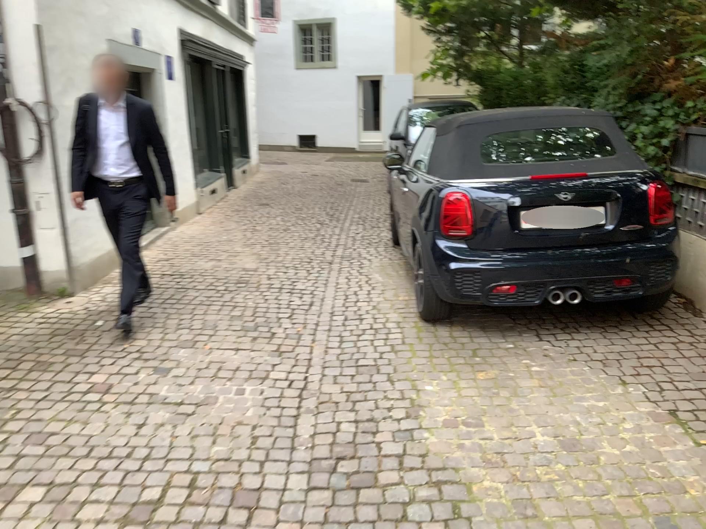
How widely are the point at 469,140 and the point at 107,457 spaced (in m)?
2.75

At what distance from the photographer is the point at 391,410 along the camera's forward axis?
9.30ft

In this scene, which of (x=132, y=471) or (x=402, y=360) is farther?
(x=402, y=360)

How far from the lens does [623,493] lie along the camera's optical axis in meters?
2.20

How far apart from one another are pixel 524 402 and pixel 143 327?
244 centimetres

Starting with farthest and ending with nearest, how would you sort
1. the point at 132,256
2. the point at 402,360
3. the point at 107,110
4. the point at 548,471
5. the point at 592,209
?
the point at 132,256 > the point at 107,110 > the point at 592,209 > the point at 402,360 > the point at 548,471

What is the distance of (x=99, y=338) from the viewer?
369cm

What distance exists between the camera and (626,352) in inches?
131

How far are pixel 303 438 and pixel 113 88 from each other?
259 centimetres

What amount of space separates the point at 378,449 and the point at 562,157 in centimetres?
220

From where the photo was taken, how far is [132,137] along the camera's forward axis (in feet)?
12.8

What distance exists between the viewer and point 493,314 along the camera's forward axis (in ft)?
12.8

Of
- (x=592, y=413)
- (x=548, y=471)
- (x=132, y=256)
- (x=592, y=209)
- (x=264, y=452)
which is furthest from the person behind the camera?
(x=132, y=256)

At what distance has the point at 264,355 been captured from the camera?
349 cm

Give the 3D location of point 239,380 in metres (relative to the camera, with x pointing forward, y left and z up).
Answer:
(3.18, 0.58, -0.63)

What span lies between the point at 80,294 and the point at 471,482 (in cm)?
335

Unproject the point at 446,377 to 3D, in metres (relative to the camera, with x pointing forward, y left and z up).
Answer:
(3.13, -0.53, -0.60)

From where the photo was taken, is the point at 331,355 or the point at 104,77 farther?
the point at 104,77

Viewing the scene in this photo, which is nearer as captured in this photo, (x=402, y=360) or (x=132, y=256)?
(x=402, y=360)

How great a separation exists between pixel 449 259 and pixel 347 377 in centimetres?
100

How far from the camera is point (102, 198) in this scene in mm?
4023

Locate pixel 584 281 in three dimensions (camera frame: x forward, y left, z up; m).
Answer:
(3.65, -1.48, -0.10)

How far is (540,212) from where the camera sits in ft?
11.7
